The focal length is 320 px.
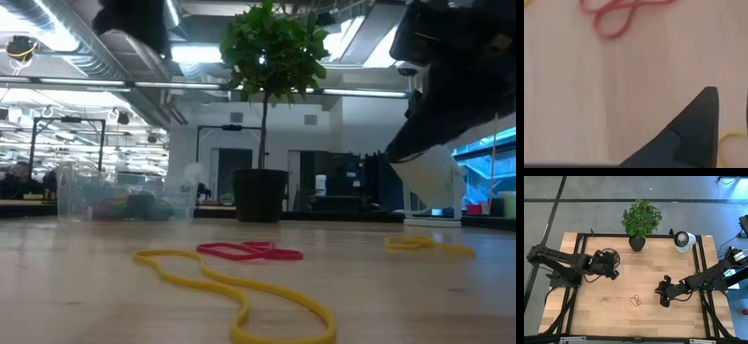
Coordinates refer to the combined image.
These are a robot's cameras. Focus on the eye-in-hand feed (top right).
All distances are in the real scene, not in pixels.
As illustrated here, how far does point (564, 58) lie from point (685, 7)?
89 millimetres

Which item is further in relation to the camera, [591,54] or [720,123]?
[591,54]

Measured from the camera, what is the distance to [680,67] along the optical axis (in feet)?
0.655

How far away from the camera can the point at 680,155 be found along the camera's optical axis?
0.063 meters

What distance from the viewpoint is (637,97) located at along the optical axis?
20.1 cm

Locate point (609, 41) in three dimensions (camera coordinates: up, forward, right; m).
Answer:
(0.029, 0.221, -0.017)

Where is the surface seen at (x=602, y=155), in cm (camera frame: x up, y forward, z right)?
(-4.1, 19.5, -1.8)

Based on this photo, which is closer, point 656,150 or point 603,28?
point 656,150

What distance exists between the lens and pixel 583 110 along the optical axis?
0.209 metres

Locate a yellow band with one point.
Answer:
(733, 163)

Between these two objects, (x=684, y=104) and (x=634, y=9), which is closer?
(x=684, y=104)

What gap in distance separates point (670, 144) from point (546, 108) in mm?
162

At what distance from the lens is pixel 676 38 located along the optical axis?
20.8cm

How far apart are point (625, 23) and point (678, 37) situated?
0.040m

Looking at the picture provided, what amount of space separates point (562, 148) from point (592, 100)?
32mm

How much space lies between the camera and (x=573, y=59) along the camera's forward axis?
224 millimetres

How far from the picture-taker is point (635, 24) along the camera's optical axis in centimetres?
22.0

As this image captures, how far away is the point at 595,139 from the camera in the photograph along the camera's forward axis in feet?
0.657
